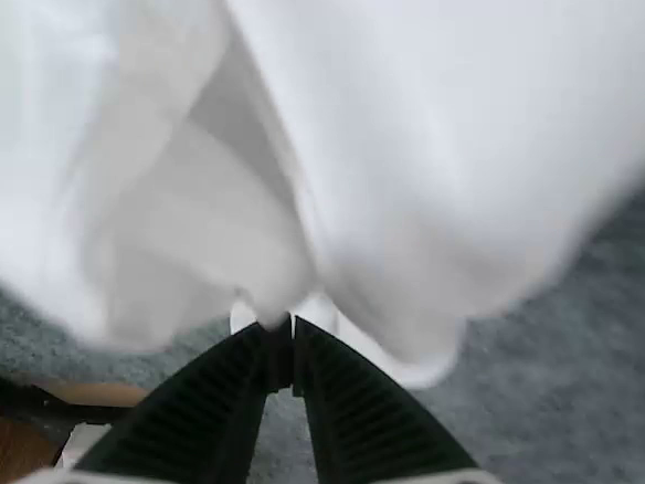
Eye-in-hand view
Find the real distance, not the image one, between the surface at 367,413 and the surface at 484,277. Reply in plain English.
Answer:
The straight-line distance between the surface at 367,413 and the surface at 484,277 is 6.0 cm.
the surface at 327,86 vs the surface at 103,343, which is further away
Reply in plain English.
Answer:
For the surface at 327,86 versus the surface at 103,343, the deeper object is the surface at 103,343.
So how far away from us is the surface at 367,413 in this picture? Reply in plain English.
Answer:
The range from the camera to the surface at 367,413 is 9.3 cm.
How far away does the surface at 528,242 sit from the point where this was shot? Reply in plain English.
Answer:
The camera depth at the surface at 528,242 is 12.7 cm.
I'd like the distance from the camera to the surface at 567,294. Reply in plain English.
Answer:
In this image, the depth of the surface at 567,294 is roughly 13.9 cm.
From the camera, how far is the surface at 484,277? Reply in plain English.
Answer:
The distance from the camera to the surface at 484,277 is 13.5 cm.
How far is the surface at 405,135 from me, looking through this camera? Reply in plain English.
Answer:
The distance from the camera to the surface at 405,135 is 11.3 cm.
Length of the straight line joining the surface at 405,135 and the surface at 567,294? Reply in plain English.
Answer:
The actual distance between the surface at 405,135 and the surface at 567,294 is close to 6.8 cm.
